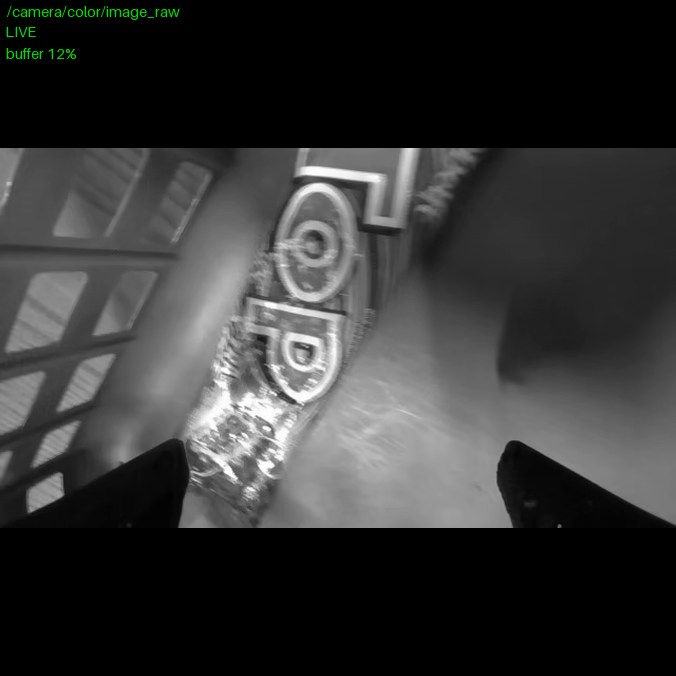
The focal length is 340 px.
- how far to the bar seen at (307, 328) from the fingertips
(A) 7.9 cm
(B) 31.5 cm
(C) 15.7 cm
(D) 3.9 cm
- D
